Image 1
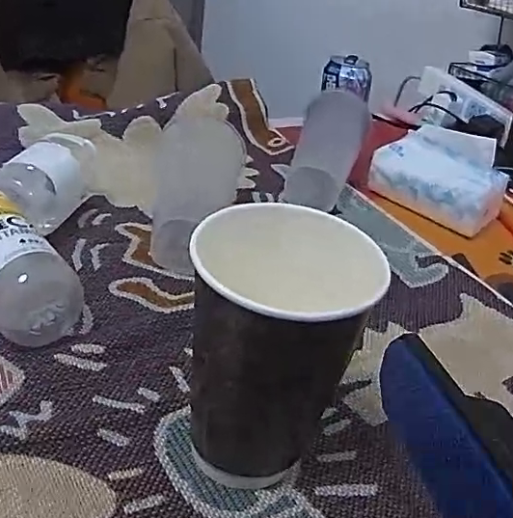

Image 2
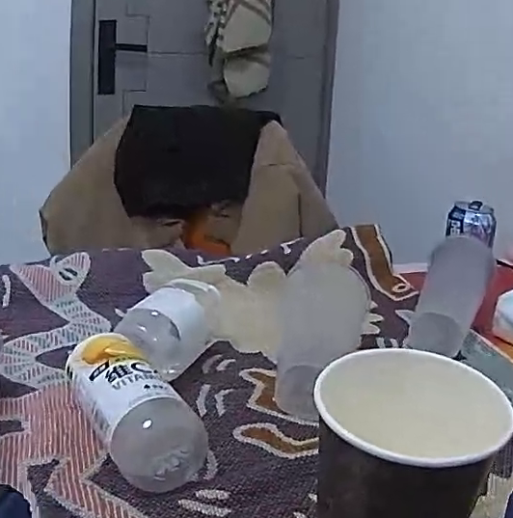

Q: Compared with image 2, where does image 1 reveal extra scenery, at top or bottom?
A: bottom
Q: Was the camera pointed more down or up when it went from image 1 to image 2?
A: up
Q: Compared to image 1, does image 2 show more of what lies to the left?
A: yes
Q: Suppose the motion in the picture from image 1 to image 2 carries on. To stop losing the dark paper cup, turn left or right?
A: right
